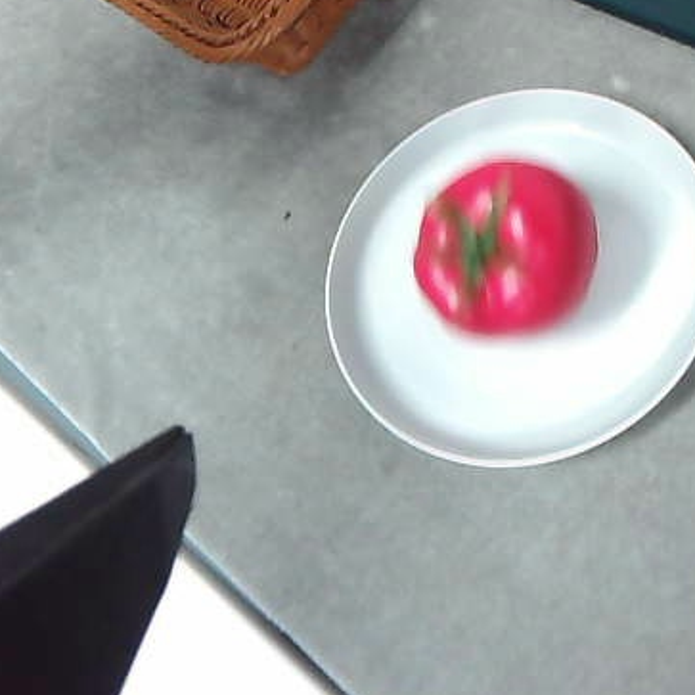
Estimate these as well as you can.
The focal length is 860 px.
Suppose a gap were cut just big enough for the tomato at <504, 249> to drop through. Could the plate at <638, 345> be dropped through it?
No
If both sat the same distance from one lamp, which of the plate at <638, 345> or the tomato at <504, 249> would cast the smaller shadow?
The tomato
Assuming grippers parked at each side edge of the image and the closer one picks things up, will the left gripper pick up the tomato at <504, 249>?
No
